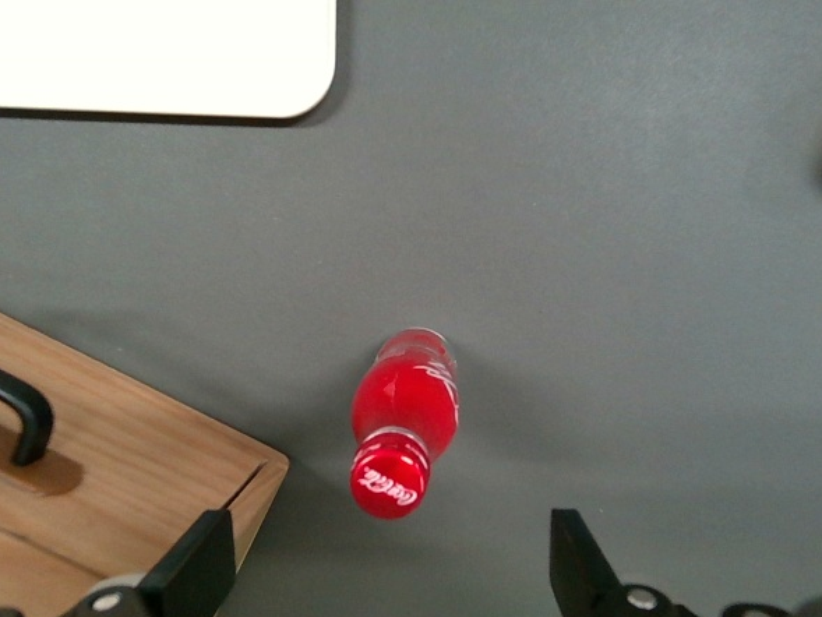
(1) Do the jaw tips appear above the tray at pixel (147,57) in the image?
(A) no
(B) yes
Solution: (A)
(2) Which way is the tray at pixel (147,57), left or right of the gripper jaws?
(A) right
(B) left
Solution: (B)
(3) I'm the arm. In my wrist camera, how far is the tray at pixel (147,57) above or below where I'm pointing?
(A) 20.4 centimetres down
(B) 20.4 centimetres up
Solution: (B)
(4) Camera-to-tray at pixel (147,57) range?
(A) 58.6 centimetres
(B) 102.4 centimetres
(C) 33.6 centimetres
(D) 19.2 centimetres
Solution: (C)
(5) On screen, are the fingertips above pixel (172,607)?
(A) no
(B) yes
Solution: (B)
